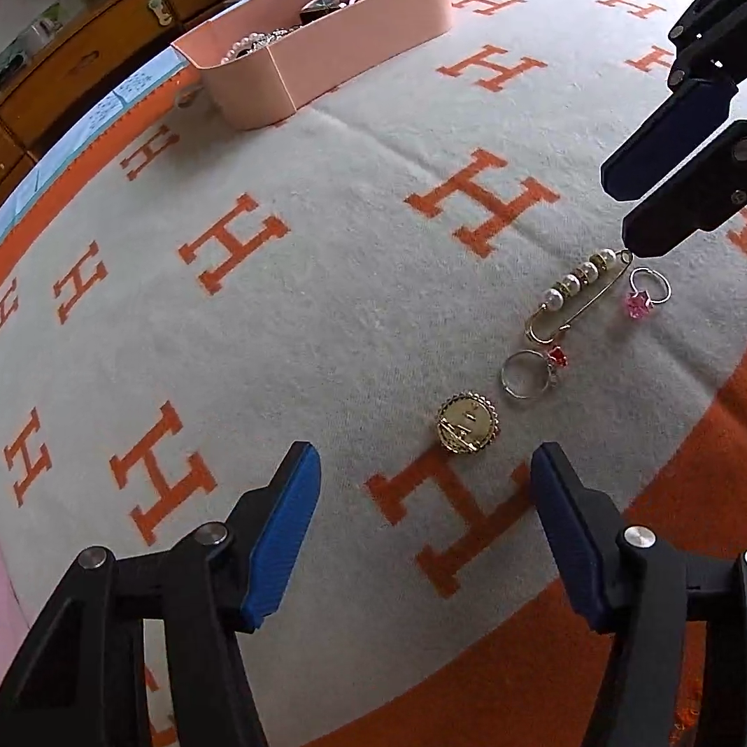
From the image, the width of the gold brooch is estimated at nineteen millimetres.
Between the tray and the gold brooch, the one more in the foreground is the gold brooch.
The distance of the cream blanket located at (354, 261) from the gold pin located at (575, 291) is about eighty-five millimetres.
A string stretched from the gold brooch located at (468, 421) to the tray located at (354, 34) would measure two hundred twenty-one millimetres.
